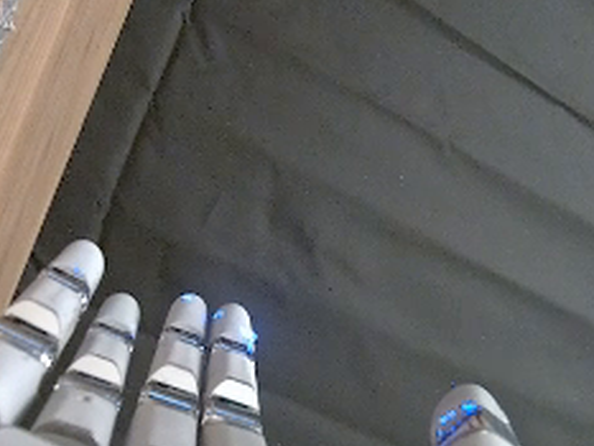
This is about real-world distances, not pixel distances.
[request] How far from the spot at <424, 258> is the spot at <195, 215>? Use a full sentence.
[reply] The spot at <424, 258> lies at a distance from the spot at <195, 215> of about 241 mm.
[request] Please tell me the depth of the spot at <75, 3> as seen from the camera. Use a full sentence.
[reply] The spot at <75, 3> is at a depth of 395 mm.
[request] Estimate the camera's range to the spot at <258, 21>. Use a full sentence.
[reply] The spot at <258, 21> lies at roughly 578 mm from the camera.
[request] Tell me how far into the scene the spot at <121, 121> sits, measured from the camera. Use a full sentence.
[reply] From the viewpoint of this photo, the spot at <121, 121> is 555 mm away.
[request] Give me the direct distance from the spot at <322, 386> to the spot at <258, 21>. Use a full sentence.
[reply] The estimated distance from the spot at <258, 21> to the spot at <322, 386> is 340 mm.
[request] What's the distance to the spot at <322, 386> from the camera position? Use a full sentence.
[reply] The range from the camera to the spot at <322, 386> is 595 mm.
